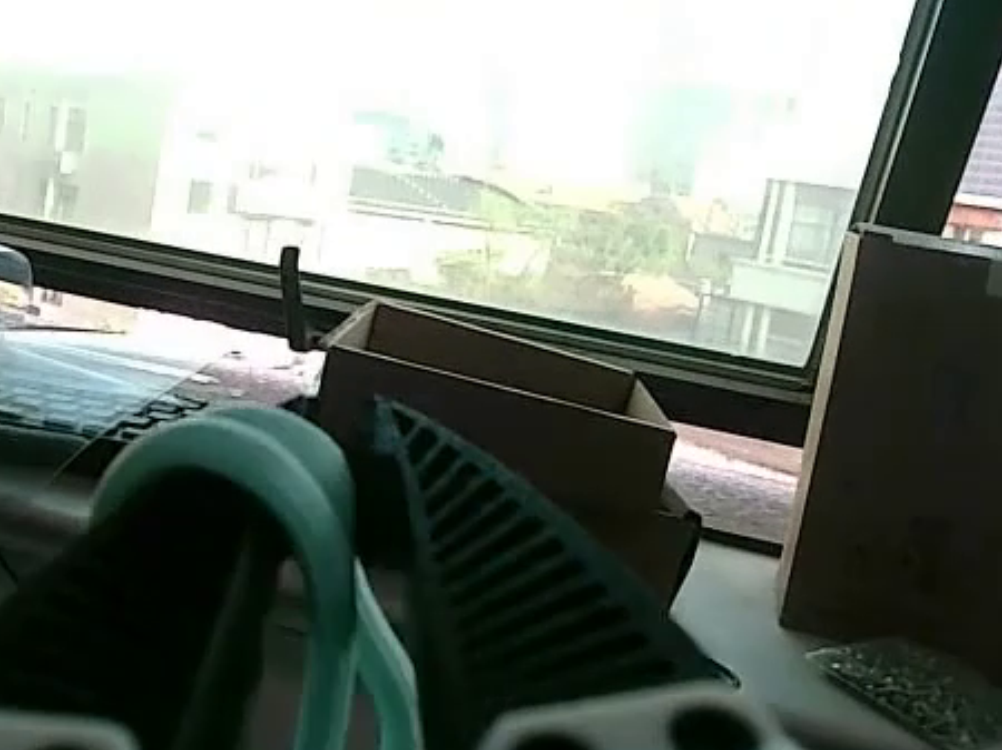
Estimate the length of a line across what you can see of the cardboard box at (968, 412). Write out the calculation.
Real size ≈ 15.7 cm
Edge pixels: (923, 642), (1001, 249)
Apparent size = √((1001 - 923)² + (642 - 249)²) = 401 px
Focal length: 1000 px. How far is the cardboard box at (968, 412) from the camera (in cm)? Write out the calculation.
Distance = focal length × real size / apparent size = 1000 × 15.7 / 401 = 39.2 cm
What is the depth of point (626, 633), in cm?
8.9
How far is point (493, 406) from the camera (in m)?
0.380
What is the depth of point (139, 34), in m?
0.700
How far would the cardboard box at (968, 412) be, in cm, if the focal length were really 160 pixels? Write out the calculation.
Distance = focal length × real size / apparent size = 160 × 15.7 / 401 = 6.3 cm
